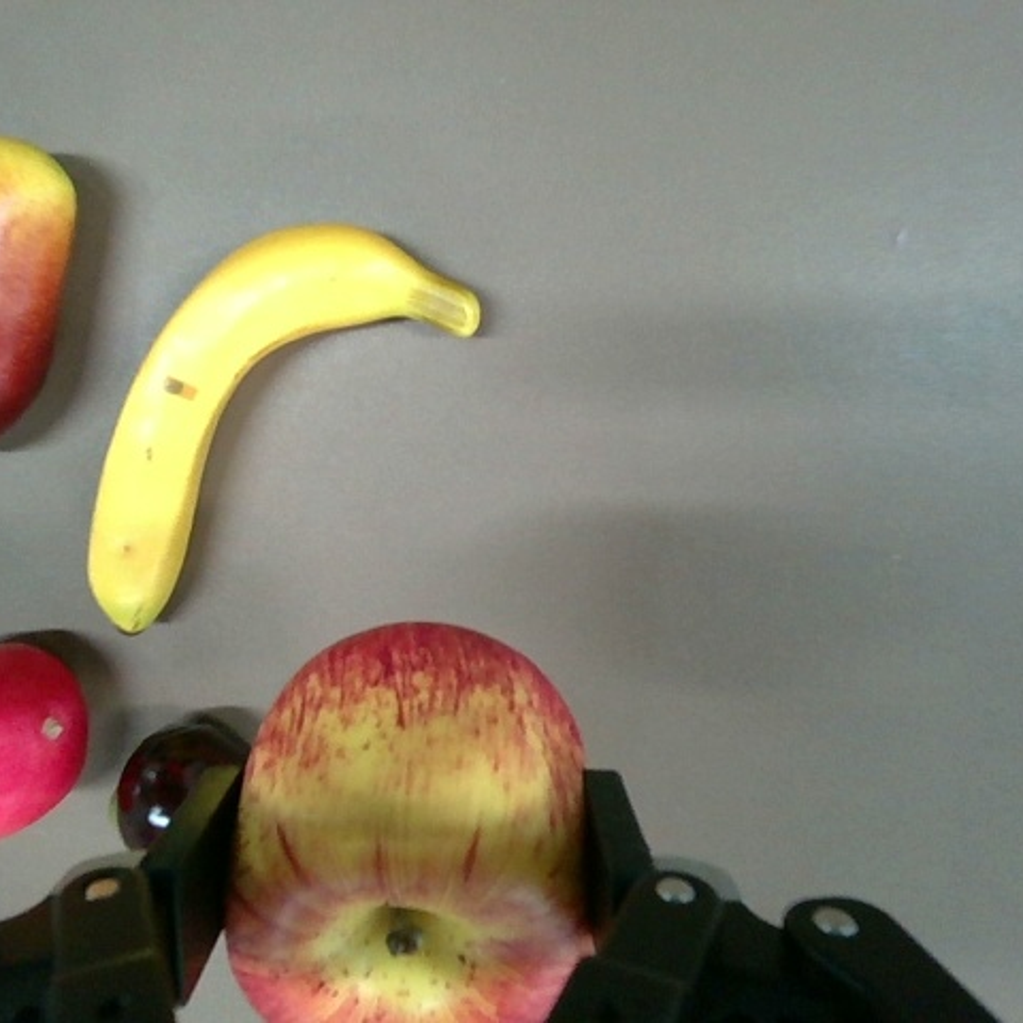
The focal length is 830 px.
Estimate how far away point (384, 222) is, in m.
0.313
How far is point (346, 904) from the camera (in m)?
0.125
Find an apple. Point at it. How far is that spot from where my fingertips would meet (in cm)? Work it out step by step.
Where the fingertips would meet: pixel (411, 832), depth ≈ 16.4 cm
Apple: pixel (406, 879), depth ≈ 12.3 cm
Ahead = object depth − fingertip depth = 12.3 − 16.4 = -4.1 cm
Right of the fingertips ≈ 0.2 cm
Down from the fingertips ≈ -0.9 cm
Straight-line distance = √(ahead² + right² + down²) = √((-4.1)² + 0.2² + (-0.9)²) = 4.2 cm
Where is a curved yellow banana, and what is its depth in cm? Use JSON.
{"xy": [312, 278], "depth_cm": 28.5}
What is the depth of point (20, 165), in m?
0.276
